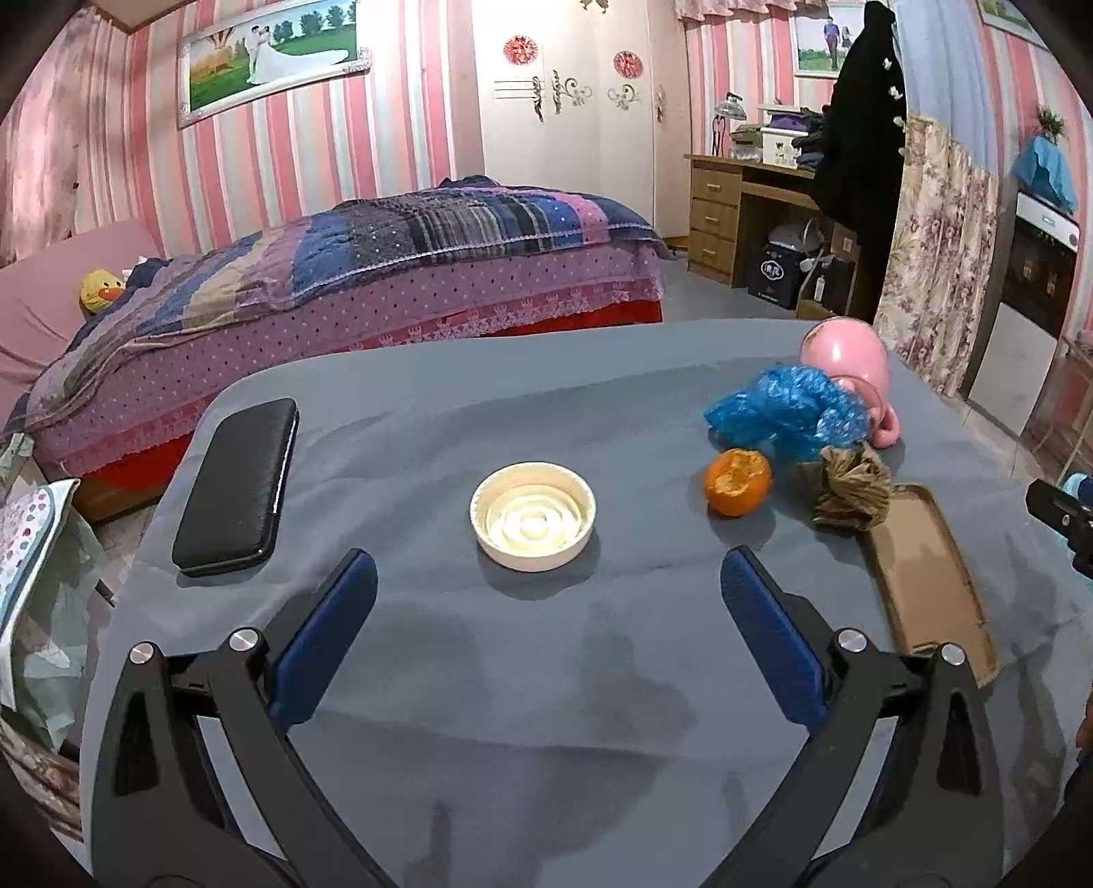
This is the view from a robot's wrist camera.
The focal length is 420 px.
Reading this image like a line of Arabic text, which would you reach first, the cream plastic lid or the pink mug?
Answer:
the pink mug
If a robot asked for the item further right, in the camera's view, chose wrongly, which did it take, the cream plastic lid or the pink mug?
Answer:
the cream plastic lid
